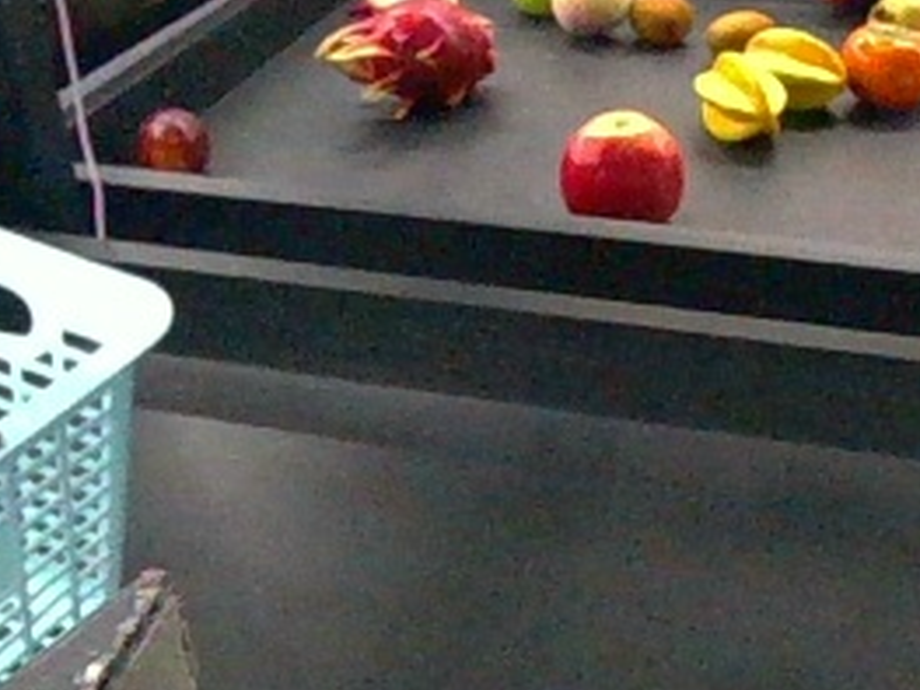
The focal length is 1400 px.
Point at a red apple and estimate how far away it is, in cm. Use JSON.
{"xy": [620, 162], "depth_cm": 107.3}
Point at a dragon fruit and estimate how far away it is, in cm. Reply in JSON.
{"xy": [418, 50], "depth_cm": 126.3}
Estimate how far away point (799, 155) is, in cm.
119.3
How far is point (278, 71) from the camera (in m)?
1.38
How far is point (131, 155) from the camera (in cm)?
119.4
